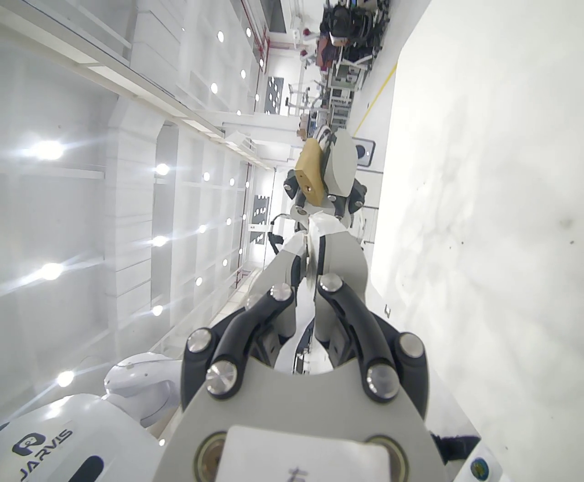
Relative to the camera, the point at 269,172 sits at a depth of 604 centimetres.
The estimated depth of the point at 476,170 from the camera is 23 centimetres.
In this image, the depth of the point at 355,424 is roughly 5 centimetres.
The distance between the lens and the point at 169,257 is 390 centimetres.
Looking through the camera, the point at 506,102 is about 19 centimetres away.
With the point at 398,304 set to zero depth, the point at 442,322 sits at -13 centimetres.
